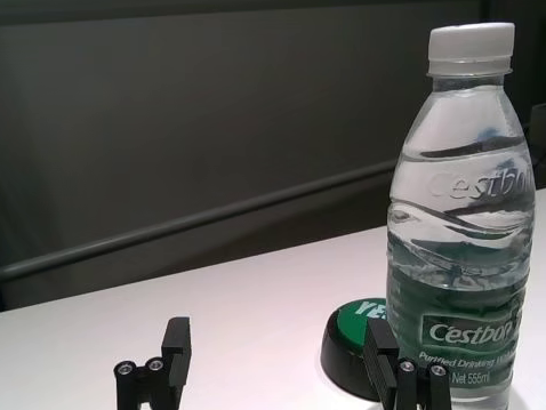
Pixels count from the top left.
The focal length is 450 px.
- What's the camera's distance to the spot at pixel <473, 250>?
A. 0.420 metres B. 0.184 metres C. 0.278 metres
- B
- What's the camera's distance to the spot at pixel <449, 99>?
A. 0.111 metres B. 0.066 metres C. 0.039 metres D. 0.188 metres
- D
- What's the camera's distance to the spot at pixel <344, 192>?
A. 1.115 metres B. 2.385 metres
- A
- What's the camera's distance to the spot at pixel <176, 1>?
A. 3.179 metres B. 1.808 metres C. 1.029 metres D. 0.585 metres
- D
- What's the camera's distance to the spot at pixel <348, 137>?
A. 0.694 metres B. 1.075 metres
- B
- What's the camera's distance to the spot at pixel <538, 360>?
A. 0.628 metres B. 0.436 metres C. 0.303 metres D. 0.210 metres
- C
